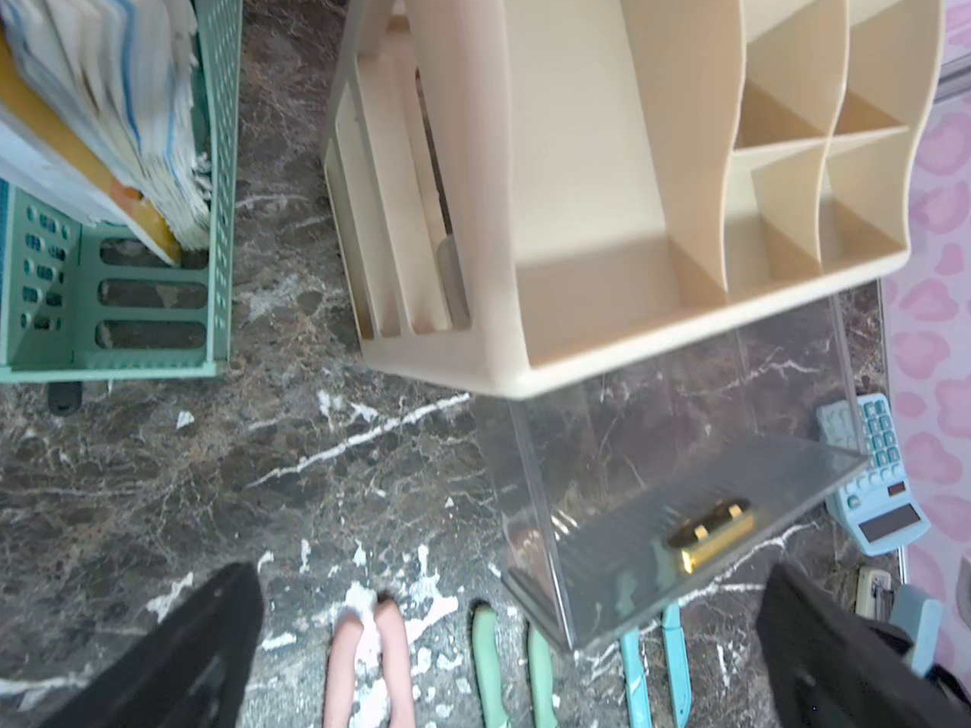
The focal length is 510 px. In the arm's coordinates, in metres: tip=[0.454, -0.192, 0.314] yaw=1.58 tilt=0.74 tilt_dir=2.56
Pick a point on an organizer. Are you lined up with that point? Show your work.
Organizer: at (640, 66)
Going straight down, the gripper lands at: (313, 429)
Offset right in the picture ≈ 0.085 m
Offset up in the picture ≈ 0.146 m
Picture right, in the arm's axes = (cos(yaw), sin(yaw)) = (cos(1.58), sin(1.58)) = (-0.009, 1.000)
Picture up, in the arm's axes = (-sin(yaw), cos(yaw)) = (-1.000, -0.009)
Move = offset right · picture right + offset up · picture up = 0.085 · (-0.009, 1.000) + 0.146 · (-1.000, -0.009) = (-0.147, 0.084) m
Goal = tip + move = (0.454, -0.192) + (-0.147, 0.084) = (0.307, -0.108) m
Length of the move = √((-0.147)² + 0.084²) = 0.169 m
Lined up (within 0.02 m)? 0.169 ≥ 0.02, so no
